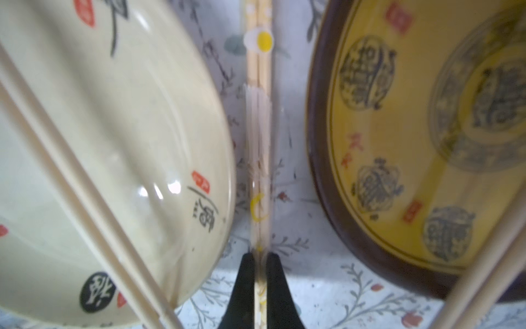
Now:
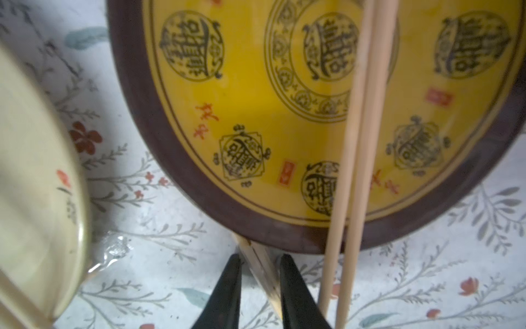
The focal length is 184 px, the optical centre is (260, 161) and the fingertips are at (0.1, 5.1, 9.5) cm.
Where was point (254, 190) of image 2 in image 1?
[379, 224]
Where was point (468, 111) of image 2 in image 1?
out of view
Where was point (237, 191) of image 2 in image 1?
[367, 223]
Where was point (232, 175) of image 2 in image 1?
[364, 207]
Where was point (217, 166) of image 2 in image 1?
[353, 196]
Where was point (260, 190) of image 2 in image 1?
[385, 225]
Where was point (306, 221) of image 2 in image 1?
[422, 262]
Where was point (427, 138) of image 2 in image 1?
out of view
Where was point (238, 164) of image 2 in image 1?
[370, 196]
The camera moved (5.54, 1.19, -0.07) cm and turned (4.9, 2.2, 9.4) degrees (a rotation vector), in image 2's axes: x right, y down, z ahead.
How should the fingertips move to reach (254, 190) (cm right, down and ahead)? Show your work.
Same point in image 1: (379, 224)
Lens distortion: small
Without the rotation = (379, 224) rotated by (-4.9, -2.2, -9.4) degrees = (382, 220)
Shift in x = 382 - 254 = 128 px
Pixels from centre = 382 - 260 = 122 px
Depth = (focal length × move right - pixels from centre × move ahead) / shift = (184 × 5.54 - 122 × (-0.07)) / 128 = (1019.36 - (-8.54)) / 128 = 1027.9 / 128 = 8.0 cm
Right of the camera = (x - centre x) × depth / focal length = (254 - 260) × 8.0 / 184 = -0.3 cm
Down from the camera = (y - centre y) × depth / focal length = (190 - 161) × 8.0 / 184 = 1.3 cm
Offset = (right, down, depth) - fingertips = (-0.3, 1.3, 8.0) - (0.1, 5.1, 9.5) = (-0.4, -3.8, -1.5) cm
Between the fingers? no
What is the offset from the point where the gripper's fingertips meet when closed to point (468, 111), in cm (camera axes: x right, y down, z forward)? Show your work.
Same point in image 1: out of view, so can't triangulate
Estimated depth ≈ 7.7 cm
Right of the camera ≈ 8.8 cm
Down from the camera ≈ -1.9 cm
Offset = (right, down, depth) - fingertips = (8.8, -1.9, 7.7) - (0.1, 5.1, 9.5) = (8.7, -7.0, -1.8) cm
Between the fingers? no
